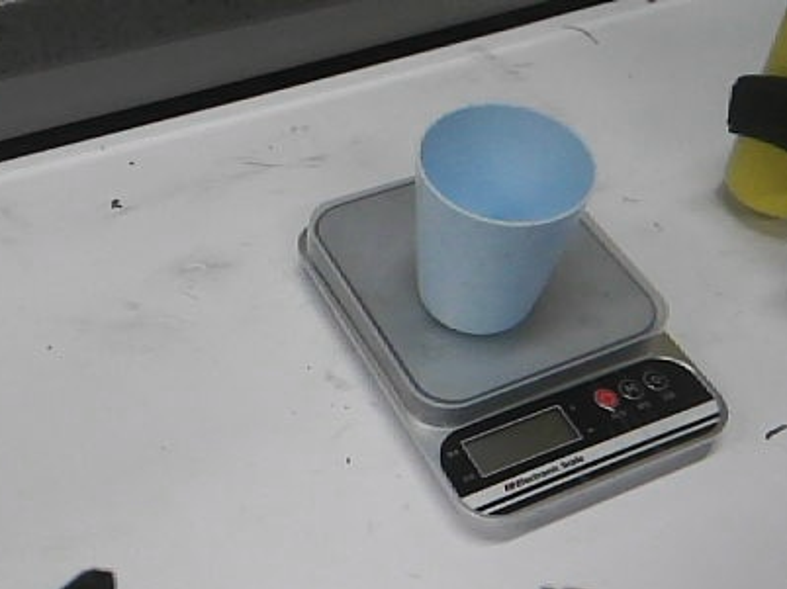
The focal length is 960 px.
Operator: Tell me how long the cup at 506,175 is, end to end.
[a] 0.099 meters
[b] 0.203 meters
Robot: [a]
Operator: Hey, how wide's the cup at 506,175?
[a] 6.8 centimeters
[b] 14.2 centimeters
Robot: [a]
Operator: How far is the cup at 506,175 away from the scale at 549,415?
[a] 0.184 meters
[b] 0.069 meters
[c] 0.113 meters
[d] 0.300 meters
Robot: [c]
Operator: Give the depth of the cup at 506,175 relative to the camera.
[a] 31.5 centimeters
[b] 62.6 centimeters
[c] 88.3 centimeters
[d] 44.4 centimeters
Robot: [d]
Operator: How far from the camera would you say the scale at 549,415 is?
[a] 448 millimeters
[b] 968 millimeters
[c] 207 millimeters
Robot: [a]
